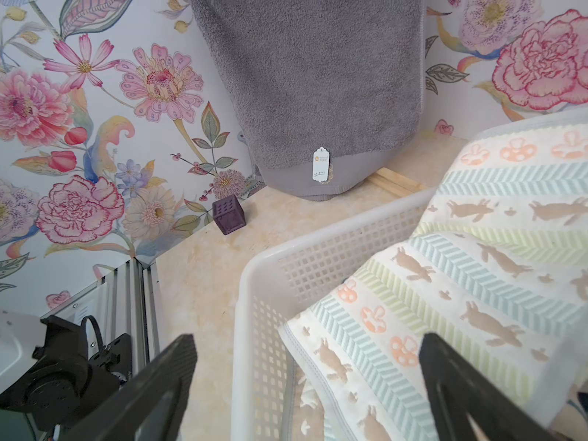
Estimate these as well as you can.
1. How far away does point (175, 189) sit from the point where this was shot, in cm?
62.7
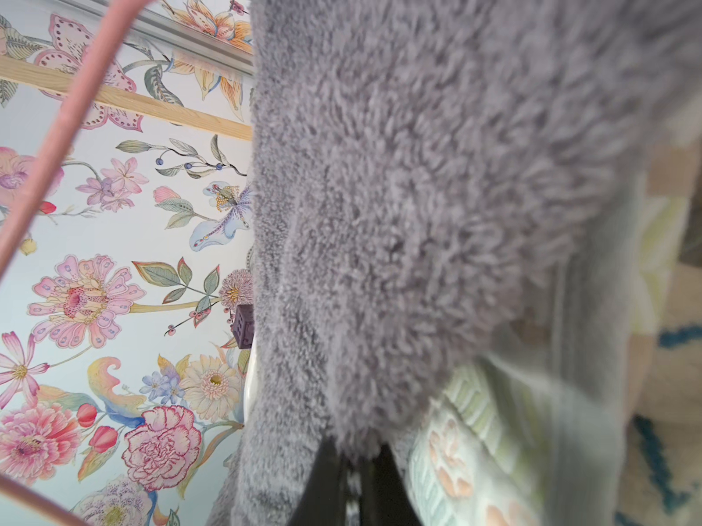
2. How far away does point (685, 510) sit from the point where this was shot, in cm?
7.8
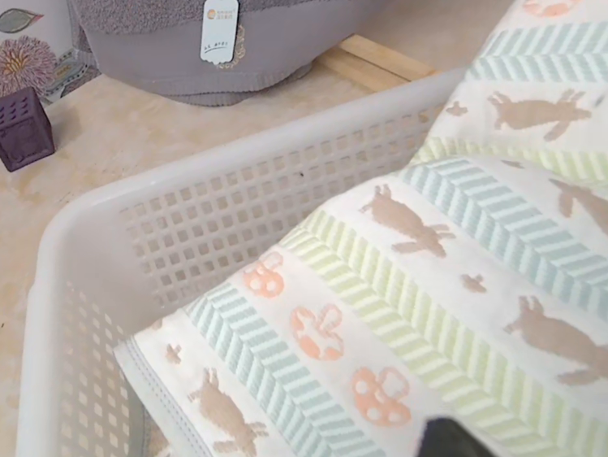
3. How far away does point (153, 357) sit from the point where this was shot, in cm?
29.6
